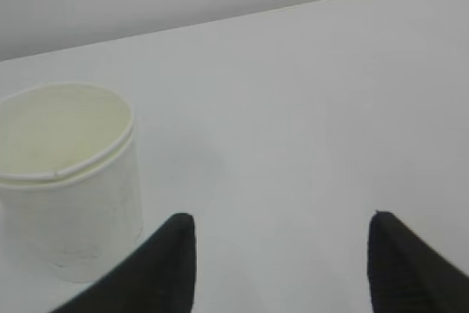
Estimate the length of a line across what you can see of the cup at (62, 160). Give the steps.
Physical size ≈ 10.1 cm
Edges: (57, 84), (72, 280)
Apparent size = sqrt((72 - 57)^2 + (280 - 84)^2) = 197 px
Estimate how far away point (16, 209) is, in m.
0.19
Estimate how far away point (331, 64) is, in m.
0.41
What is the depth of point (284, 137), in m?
0.32
